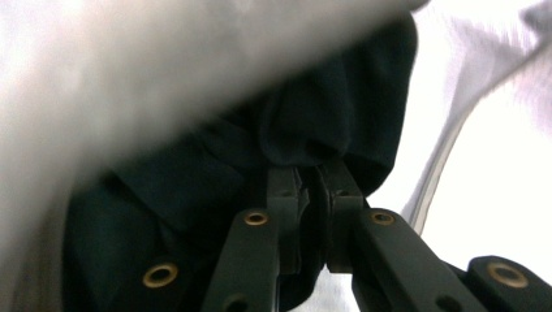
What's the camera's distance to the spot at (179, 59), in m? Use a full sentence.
From the viewpoint of this photo, the spot at (179, 59) is 0.12 meters away.
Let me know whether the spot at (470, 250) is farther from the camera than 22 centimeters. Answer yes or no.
no
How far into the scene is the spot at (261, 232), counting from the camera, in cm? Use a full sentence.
Measured from the camera, the spot at (261, 232) is 7 centimeters away.
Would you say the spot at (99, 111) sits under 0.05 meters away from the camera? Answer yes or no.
no
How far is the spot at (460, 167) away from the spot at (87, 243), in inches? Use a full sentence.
From the spot at (460, 167) to the spot at (87, 243) it is 7 inches.
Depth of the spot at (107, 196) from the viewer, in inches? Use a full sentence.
The spot at (107, 196) sits 4 inches from the camera.
